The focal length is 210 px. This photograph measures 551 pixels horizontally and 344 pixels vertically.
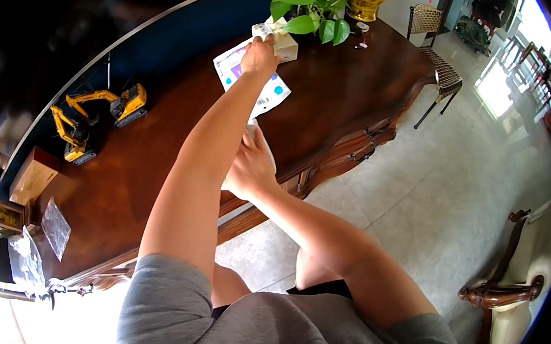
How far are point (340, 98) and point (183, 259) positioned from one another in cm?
53.5

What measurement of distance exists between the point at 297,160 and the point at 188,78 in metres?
0.394

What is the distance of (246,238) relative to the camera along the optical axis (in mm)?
896

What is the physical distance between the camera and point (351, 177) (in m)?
0.952

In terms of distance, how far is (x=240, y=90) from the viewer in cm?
33.8

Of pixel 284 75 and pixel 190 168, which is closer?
pixel 190 168

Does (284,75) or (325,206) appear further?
(325,206)

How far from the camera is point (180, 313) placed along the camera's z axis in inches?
5.55

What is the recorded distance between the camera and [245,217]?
0.749 metres

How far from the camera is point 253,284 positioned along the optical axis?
83.6 centimetres

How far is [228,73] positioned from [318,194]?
0.660 m

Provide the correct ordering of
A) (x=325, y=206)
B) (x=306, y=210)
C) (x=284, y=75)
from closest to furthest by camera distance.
1. (x=306, y=210)
2. (x=284, y=75)
3. (x=325, y=206)

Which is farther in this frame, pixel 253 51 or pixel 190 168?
pixel 253 51

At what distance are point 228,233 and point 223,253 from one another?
160 millimetres

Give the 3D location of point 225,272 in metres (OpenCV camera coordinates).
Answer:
(-0.163, 0.344, 0.643)

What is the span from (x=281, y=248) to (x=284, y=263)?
0.066m

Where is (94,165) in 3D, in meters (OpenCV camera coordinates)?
(-0.570, -0.011, 0.485)

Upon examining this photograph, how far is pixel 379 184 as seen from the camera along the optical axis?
0.924 meters

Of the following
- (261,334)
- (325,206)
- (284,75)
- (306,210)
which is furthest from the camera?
(325,206)

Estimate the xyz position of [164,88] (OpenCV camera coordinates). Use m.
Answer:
(-0.326, -0.247, 0.526)

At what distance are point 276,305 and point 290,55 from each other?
57.5 centimetres

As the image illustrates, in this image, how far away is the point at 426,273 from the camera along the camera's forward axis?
31.12 inches

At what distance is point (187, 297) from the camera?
0.520 feet
